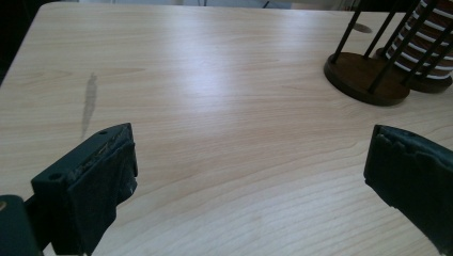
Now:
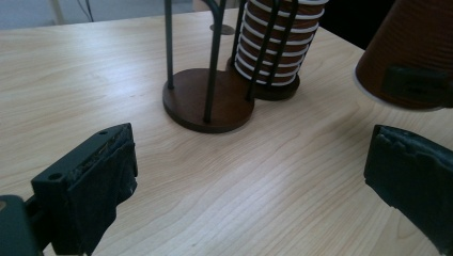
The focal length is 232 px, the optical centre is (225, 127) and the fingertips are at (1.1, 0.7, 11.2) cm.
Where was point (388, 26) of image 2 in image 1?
out of view
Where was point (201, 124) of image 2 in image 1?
[365, 93]
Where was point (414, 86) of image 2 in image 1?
out of view
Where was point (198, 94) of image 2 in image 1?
[356, 71]
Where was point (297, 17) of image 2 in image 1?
out of view
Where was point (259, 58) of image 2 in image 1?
[428, 49]
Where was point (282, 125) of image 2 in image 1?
[437, 112]
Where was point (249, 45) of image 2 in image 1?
[418, 36]
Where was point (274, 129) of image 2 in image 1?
[428, 114]
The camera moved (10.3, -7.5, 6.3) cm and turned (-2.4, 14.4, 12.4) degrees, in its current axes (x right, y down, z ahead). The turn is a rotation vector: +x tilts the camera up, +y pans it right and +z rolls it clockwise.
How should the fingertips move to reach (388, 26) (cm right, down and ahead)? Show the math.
In image 1: out of view, so can't triangulate
Estimated depth ≈ 19.8 cm
Right of the camera ≈ 14.1 cm
Down from the camera ≈ -8.8 cm
From the fingertips = (right, down, depth) − fingertips = (14.1, -8.8, 19.8) − (1.1, 0.7, 11.2) = (13.0, -9.5, 8.6) cm
If I closed now, would that point be between the fingertips? no
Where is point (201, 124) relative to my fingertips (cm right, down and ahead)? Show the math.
In image 1: (365, 93)
Lens distortion: small
With the camera's turn undone = (365, 93) rotated by (2.4, -14.4, -12.4) degrees = (286, 66)
Shift in x = 286 − 201 = 85 px
Pixels from centre = 286 − 225 = 61 px
Depth = (focal length × move right − pixels from centre × move ahead) / shift = (232 × 10.3 − 61 × 6.3) / 85 = (2389.6 − 384.3) / 85 = 2005.3 / 85 = 23.6 cm
Right of the camera = (x − centre x) × depth / focal length = (201 − 225) × 23.6 / 232 = -2.4 cm
Down from the camera = (y − centre y) × depth / focal length = (124 − 127) × 23.6 / 232 = -0.3 cm
From the fingertips = (right, down, depth) − fingertips = (-2.4, -0.3, 23.6) − (1.1, 0.7, 11.2) = (-3.5, -1.0, 12.4) cm
If I closed now, would that point be between the fingertips? no
